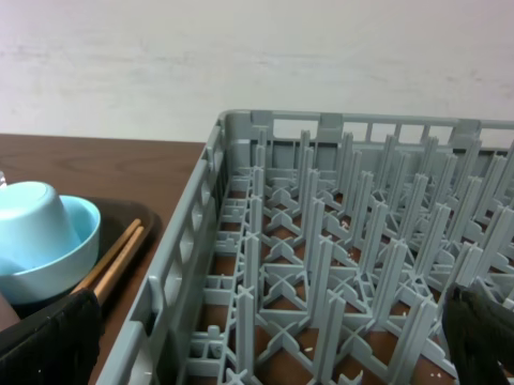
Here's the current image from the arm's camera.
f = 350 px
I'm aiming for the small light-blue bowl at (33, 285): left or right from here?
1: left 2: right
1
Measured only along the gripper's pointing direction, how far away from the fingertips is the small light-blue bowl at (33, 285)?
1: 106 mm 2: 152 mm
2
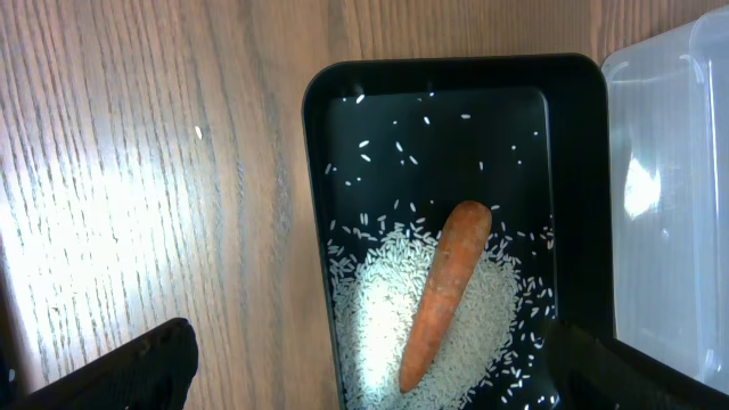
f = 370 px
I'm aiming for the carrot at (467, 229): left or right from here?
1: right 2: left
1
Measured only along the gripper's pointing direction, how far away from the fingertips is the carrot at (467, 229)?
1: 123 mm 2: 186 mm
1
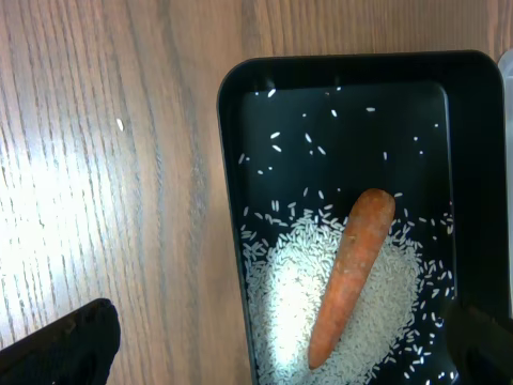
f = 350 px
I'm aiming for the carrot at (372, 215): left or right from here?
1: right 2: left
1
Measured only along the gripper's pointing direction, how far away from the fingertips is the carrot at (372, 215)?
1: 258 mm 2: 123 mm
2
